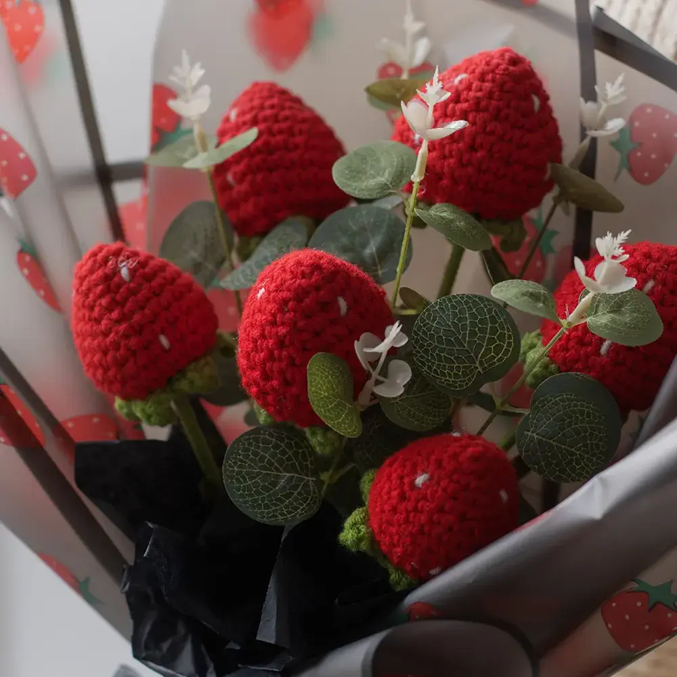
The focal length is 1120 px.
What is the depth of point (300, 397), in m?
0.33
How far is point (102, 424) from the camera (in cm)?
42.9
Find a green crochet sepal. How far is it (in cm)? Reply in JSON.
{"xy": [367, 541], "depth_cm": 33.9}
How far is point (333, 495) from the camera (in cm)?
39.2
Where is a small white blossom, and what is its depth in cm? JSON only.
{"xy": [190, 95], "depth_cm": 40.0}
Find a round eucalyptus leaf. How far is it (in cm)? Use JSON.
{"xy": [569, 428], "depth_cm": 33.5}
